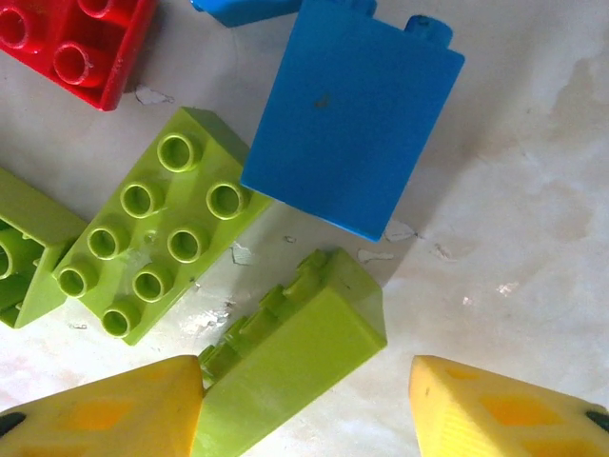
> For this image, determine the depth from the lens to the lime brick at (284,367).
8.5 centimeters
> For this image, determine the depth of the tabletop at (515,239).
10.3 centimeters
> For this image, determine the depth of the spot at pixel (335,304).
8.1 centimeters
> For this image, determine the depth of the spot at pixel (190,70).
10.5 centimeters
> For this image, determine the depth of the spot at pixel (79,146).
11.6 centimeters
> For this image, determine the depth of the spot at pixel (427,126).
7.0 centimeters
